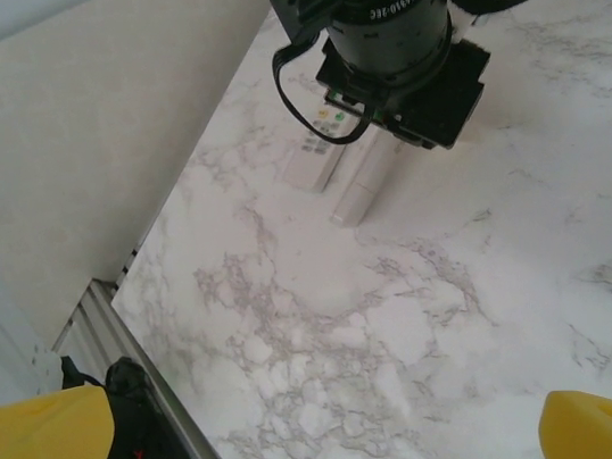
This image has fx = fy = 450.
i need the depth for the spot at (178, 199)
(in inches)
roughly 24.8 in

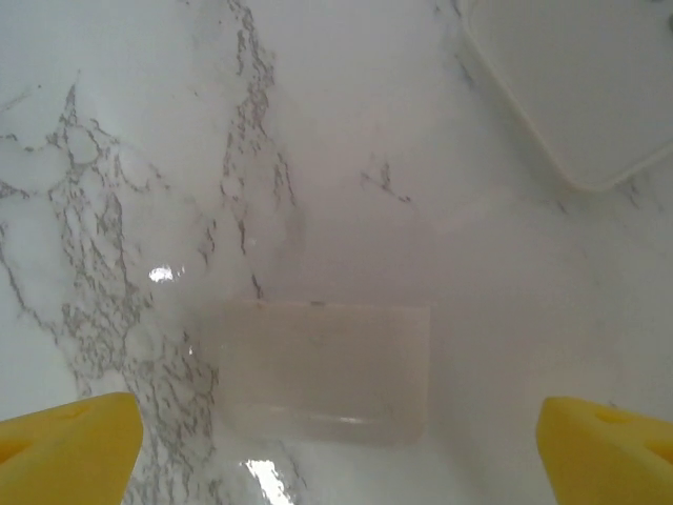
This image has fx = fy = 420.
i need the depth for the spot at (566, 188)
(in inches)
roughly 4.2 in

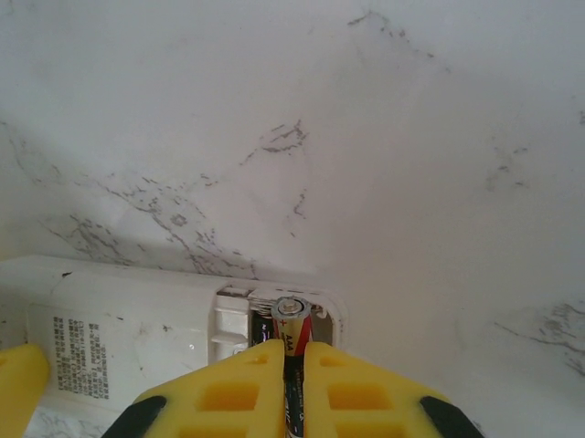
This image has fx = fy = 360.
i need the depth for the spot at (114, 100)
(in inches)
roughly 4.7 in

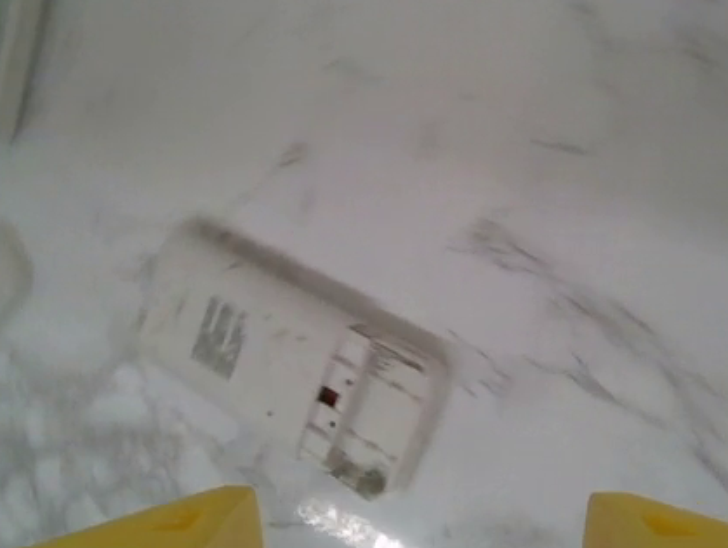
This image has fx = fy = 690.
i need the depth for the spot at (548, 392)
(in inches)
roughly 8.5 in

